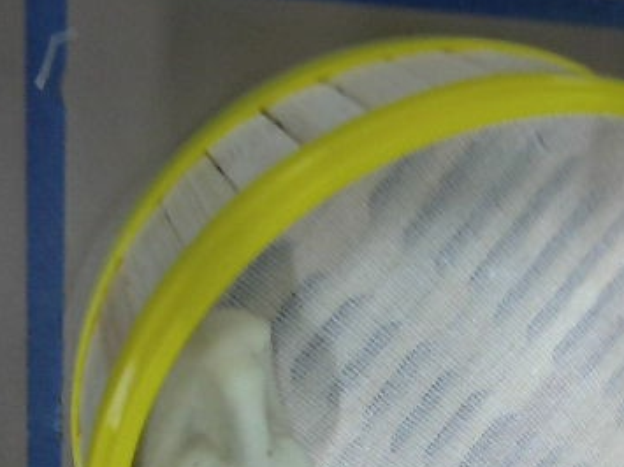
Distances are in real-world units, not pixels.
| the spot at (463, 157) distance from the spot at (570, 183) | 3.7cm. |
| the spot at (570, 183) camera depth | 23.7cm. |
| the spot at (399, 322) camera depth | 23.7cm. |
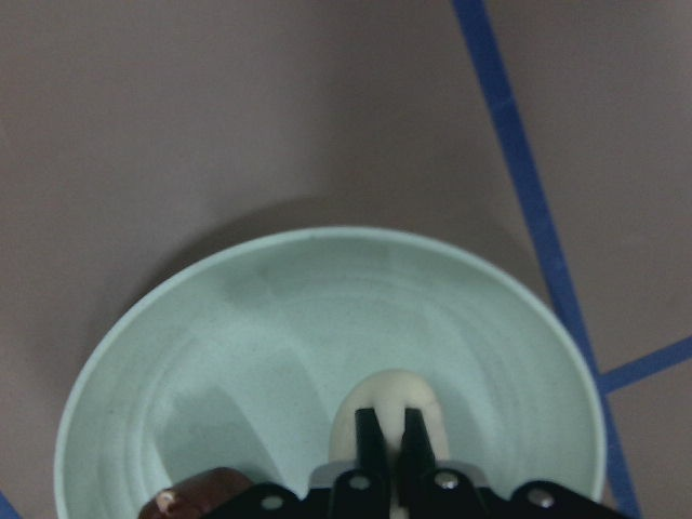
| the spot at (4, 437) distance from the spot at (349, 496) | 16.2cm. |
| the spot at (609, 447) camera depth | 21.6cm. |
| the spot at (585, 167) camera depth | 18.3cm. |
